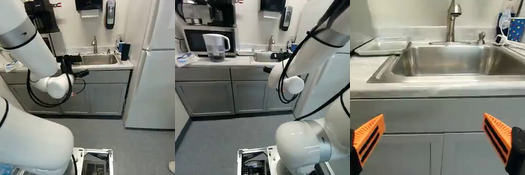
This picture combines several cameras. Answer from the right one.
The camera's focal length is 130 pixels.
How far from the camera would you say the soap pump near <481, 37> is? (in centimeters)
77 centimeters
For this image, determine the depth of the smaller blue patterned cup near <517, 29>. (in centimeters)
69 centimeters
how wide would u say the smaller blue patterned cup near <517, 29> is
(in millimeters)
81 millimeters
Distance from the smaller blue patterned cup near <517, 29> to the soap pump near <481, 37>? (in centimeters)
19 centimeters
